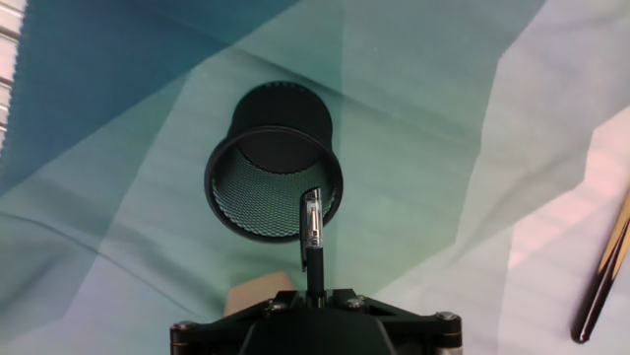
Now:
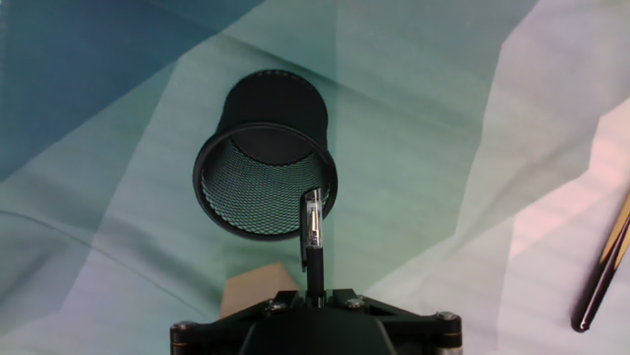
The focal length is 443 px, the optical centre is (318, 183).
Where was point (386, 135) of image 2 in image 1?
[388, 145]
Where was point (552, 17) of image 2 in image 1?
[547, 33]
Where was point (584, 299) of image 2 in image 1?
[582, 310]
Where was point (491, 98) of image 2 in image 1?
[490, 109]
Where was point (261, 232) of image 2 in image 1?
[268, 234]
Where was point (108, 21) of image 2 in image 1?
[125, 33]
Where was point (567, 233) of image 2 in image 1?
[565, 243]
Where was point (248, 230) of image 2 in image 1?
[255, 232]
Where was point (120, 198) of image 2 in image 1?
[129, 205]
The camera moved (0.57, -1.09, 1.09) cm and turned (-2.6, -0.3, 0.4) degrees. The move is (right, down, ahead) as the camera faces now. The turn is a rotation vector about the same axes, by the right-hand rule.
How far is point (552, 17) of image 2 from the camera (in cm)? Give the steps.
In image 1: (547, 33)
Lens distortion: small
With the camera's turn undone = (547, 33) rotated by (2.6, 0.3, -0.4) degrees = (553, 8)
Disparity in y = 8 - 17 = -9 px, too small to triangulate
Depth by eye: about 32.0 cm
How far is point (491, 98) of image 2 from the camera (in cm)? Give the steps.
In image 1: (490, 109)
Lens distortion: small
With the camera's turn undone = (490, 109) rotated by (2.6, 0.3, -0.4) degrees = (494, 87)
Disparity in y = 87 - 98 = -11 px
Pixels from centre = 87 - 183 = -96 px
Depth = (focal length * move down - pixels from centre * move ahead) / disparity = (443 * (-1.09) - (-96) * 1.09) / (-11) = (-482.87 - (-104.64)) / (-11) = -378.23 / (-11) = 34.4 cm
